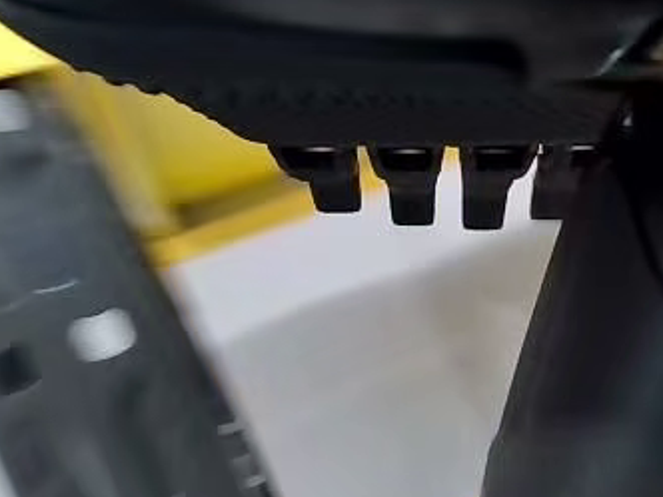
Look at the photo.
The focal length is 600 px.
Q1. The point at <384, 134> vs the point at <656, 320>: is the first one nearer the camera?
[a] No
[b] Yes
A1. [a]

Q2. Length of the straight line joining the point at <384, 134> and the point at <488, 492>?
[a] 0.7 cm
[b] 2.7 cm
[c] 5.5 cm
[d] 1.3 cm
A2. [c]

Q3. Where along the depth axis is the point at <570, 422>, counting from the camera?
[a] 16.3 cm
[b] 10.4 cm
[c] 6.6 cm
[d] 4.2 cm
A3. [c]

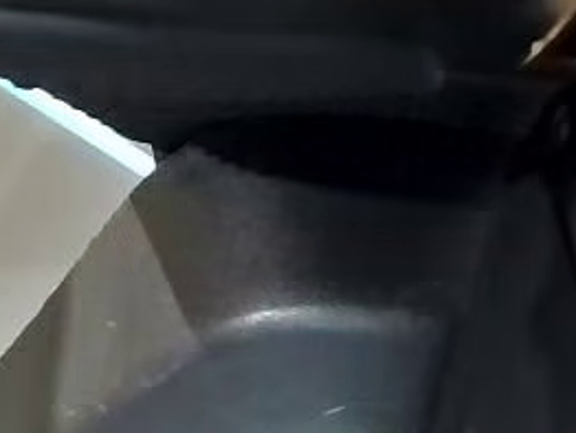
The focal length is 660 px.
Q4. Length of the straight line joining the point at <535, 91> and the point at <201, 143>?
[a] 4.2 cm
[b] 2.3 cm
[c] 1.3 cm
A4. [a]

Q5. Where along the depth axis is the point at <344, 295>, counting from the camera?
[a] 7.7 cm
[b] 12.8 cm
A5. [a]

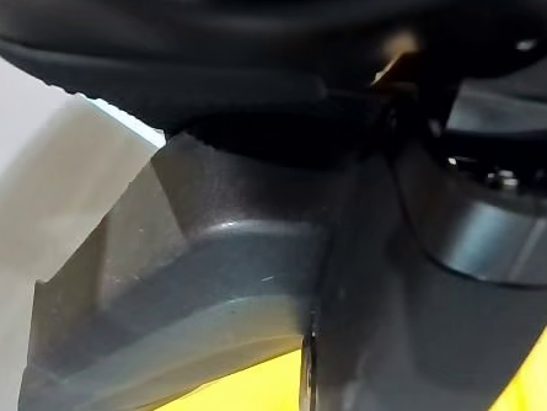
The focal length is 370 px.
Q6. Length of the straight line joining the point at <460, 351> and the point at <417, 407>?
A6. 1.8 cm

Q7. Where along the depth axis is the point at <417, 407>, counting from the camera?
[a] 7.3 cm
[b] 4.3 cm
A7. [a]

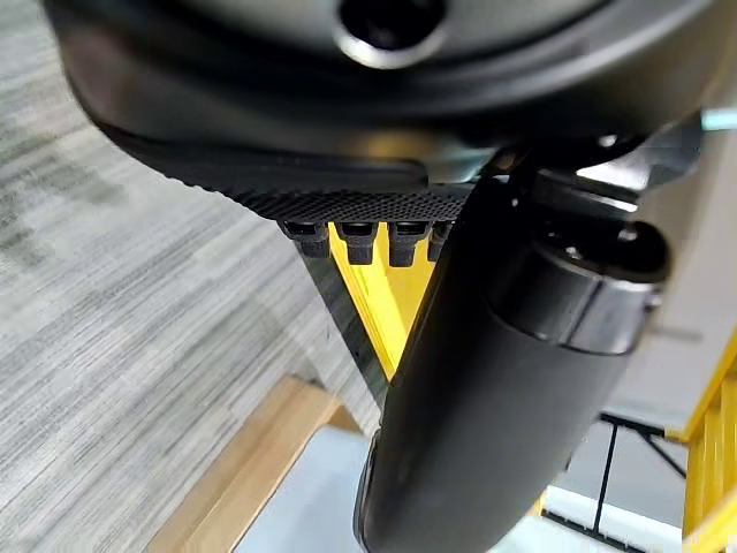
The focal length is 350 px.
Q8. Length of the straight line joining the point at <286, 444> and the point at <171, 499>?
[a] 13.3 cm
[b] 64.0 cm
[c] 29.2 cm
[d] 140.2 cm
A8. [c]

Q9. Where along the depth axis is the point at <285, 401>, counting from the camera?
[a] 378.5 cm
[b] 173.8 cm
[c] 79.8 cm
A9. [c]

